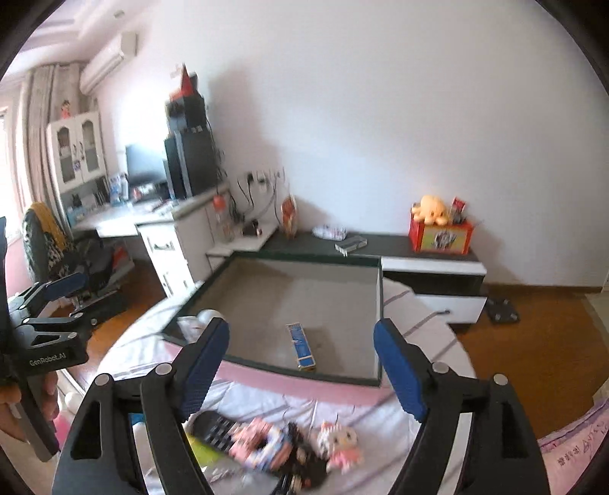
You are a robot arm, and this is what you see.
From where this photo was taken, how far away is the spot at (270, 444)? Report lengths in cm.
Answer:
The spot at (270, 444) sits about 15.9 cm away.
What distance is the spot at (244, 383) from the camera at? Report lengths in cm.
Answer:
Looks like 25.1 cm.
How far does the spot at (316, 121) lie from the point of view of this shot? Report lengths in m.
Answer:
The depth is 1.073 m.
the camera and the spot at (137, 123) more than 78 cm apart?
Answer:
Yes.
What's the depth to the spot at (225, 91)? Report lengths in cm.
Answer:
About 107.0 cm from the camera.
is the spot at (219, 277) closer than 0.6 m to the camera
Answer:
Yes.
